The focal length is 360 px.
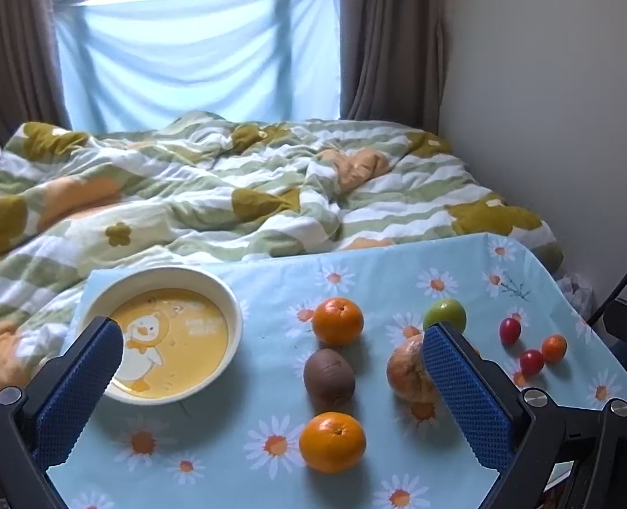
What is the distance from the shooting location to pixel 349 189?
1.010 metres

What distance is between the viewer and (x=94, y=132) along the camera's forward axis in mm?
1405

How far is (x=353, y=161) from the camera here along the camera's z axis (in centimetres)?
110.3

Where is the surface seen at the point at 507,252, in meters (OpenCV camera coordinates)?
(0.325, 0.004, 0.530)

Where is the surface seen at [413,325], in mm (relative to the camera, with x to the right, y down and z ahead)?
(125, 90, 428)

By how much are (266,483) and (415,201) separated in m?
0.851

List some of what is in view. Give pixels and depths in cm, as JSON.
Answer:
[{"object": "kiwi", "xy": [327, 377], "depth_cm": 33.5}, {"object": "cream bowl", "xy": [233, 310], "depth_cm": 39.6}]

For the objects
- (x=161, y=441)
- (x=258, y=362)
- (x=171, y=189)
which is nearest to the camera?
(x=161, y=441)

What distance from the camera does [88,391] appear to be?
3.16 inches

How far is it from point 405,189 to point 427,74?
2.330 feet

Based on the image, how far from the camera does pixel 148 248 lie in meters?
0.784

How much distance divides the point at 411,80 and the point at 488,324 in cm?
134.8

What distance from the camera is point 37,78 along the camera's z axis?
39.70 inches

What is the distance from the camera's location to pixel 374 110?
4.942 feet

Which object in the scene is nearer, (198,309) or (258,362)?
(258,362)

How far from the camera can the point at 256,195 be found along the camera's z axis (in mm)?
879

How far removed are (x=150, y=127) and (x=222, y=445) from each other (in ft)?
5.089

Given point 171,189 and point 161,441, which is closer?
point 161,441
